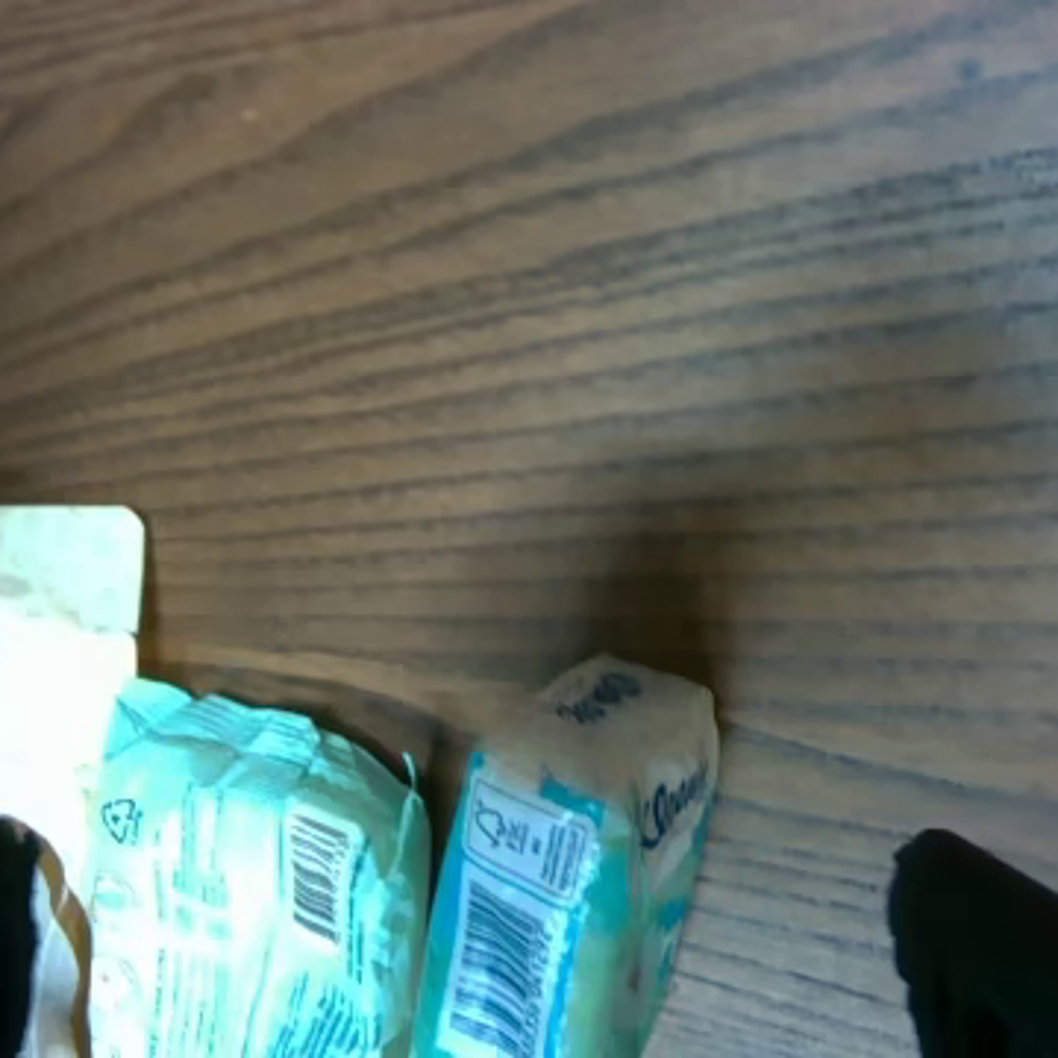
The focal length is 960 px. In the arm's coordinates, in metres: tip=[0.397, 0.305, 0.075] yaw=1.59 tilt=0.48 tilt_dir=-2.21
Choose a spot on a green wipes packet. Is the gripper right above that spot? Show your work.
Green wipes packet: at (257, 827)
Going straight down, the gripper lands at: (581, 760)
Gap right in the image ≈ -0.074 m
Gap up in the image ≈ -0.036 m
Image right, in the arm's axes = (cos(yaw), sin(yaw)) = (cos(1.59), sin(1.59)) = (-0.019, 1.000)
Image up, in the arm's axes = (-sin(yaw), cos(yaw)) = (-1.000, -0.019)
Move = gap right × image right + gap up × image up = -0.074 × (-0.019, 1.000) + (-0.036) × (-1.000, -0.019) = (0.037, -0.073) m
New position = tip + move = (0.397, 0.305) + (0.037, -0.073) = (0.434, 0.232) m
Length of the move = √(0.037² + (-0.073)²) = 0.082 m
Lined up (within 0.02 m)? 0.082 ≥ 0.02, so no
